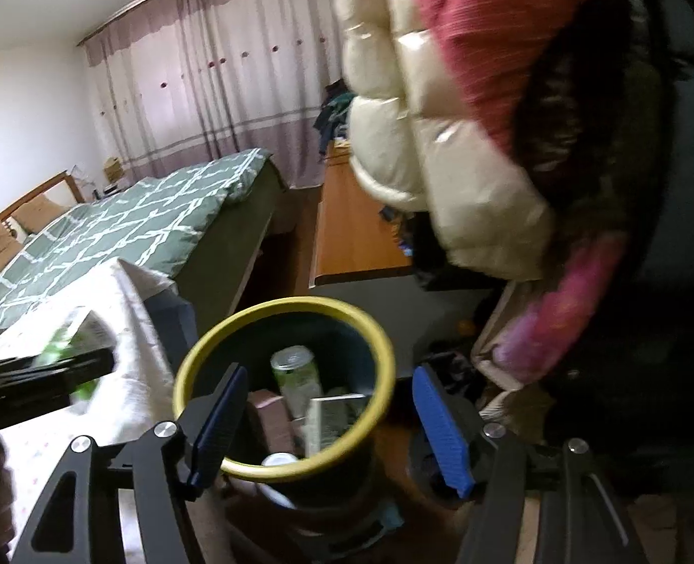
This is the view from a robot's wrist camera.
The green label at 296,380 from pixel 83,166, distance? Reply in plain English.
Around 358.4 centimetres, point to point.

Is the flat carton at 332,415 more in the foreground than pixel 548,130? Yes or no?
no

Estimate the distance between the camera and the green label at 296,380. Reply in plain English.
Looks like 37.7 centimetres.

